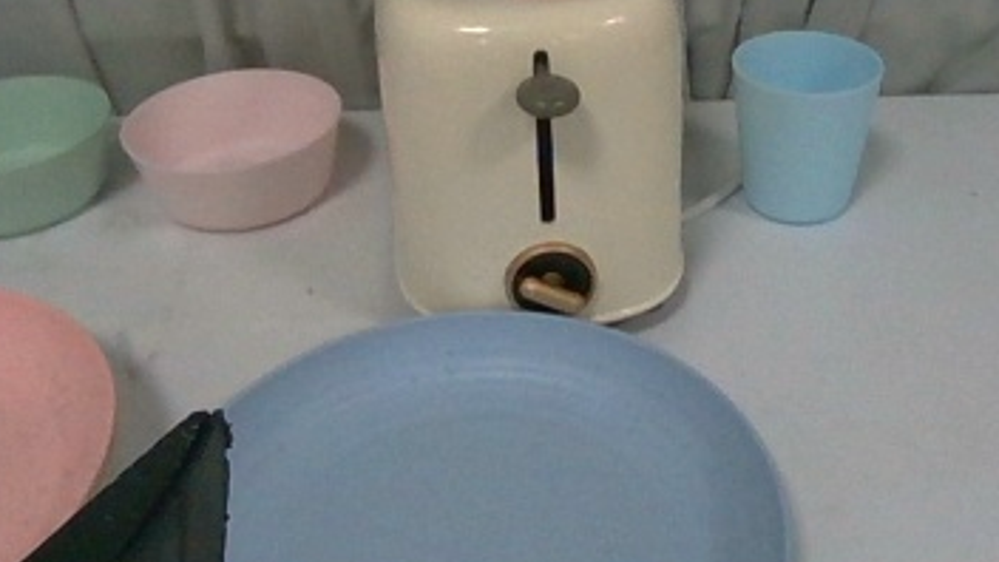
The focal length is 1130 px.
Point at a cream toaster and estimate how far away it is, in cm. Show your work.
Location: (529, 78)
Edges: (381, 96), (682, 96)
Size in the image = 682 - 381 = 301 px
Actual size ≈ 12.7 cm
Depth = focal length * actual size / size in the image = 1130 * 12.7 / 301 = 47.7 cm
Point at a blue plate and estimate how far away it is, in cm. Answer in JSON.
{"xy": [509, 549], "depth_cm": 41.1}
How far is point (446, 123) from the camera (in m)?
0.463
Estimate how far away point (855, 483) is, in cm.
44.0
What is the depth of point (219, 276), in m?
0.565
